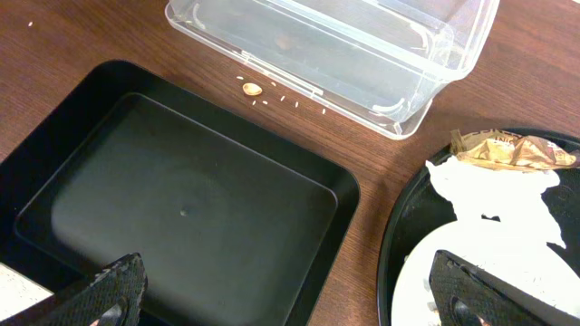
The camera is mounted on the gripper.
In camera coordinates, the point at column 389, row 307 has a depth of 9 in.
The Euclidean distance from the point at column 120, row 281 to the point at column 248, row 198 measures 8 in.
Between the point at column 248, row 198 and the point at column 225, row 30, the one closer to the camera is the point at column 248, row 198.
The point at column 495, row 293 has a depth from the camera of 3 in.
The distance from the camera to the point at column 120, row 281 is 3 in.
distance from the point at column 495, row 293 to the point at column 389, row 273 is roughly 8 in
